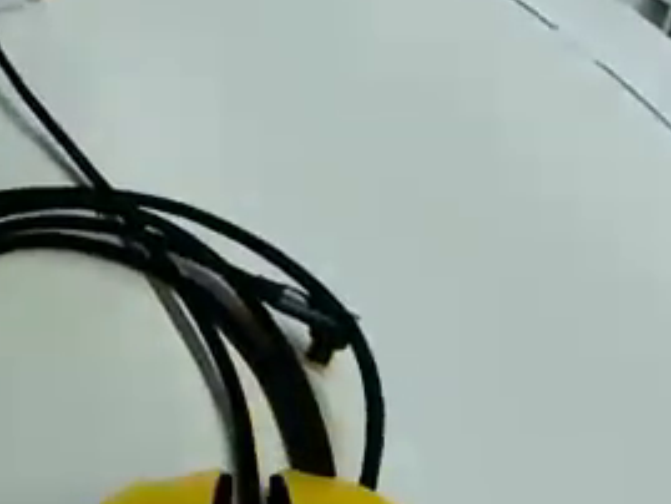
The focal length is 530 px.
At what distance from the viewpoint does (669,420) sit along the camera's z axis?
0.19m

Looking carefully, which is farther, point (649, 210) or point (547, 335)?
point (649, 210)

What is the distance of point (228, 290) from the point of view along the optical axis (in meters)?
0.16

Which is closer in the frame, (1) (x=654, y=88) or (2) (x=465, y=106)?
(2) (x=465, y=106)

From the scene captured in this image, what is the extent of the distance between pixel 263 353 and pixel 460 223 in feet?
0.37

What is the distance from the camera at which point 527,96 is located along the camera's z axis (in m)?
0.34

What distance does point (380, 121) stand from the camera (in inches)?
9.97

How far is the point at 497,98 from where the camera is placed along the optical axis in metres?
0.32

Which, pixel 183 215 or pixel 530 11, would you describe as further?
pixel 530 11

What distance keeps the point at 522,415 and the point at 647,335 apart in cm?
10.1

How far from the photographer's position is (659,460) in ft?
0.57

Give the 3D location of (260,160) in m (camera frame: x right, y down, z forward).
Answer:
(-0.029, -0.036, 0.206)

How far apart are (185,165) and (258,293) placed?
0.07 metres

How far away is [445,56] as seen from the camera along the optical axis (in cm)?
33.7

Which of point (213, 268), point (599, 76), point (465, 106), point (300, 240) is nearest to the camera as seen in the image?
point (213, 268)

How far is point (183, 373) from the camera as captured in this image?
140 mm

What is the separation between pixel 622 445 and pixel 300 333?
134 mm

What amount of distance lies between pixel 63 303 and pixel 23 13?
197 millimetres

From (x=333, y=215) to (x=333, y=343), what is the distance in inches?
2.42

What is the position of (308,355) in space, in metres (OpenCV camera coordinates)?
(-0.008, 0.031, 0.157)

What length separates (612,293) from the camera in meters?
0.23

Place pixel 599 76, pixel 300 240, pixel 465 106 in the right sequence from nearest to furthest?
1. pixel 300 240
2. pixel 465 106
3. pixel 599 76

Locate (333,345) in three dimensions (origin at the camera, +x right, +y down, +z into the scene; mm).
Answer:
(0, 27, 153)
